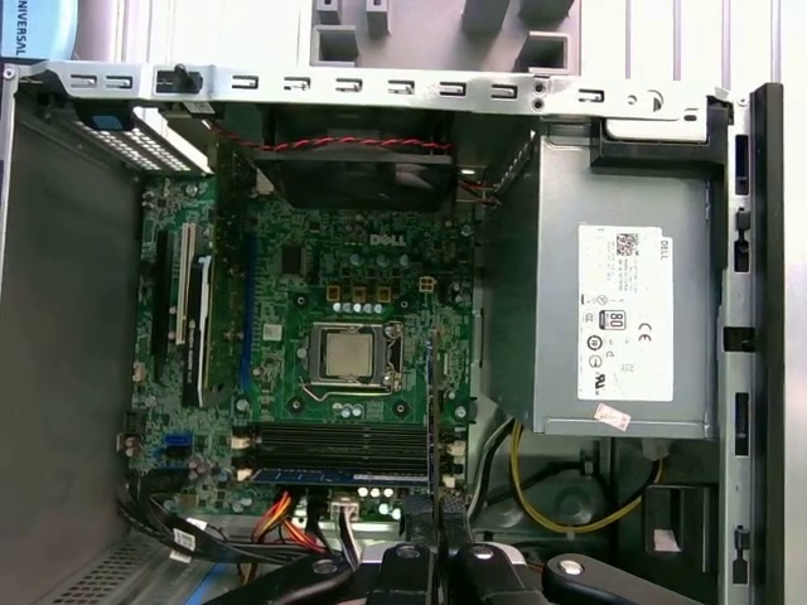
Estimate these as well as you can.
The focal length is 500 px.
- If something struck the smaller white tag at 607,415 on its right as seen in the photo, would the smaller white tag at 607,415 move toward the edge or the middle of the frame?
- The middle.
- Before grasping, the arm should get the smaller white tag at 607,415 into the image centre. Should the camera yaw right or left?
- Right.
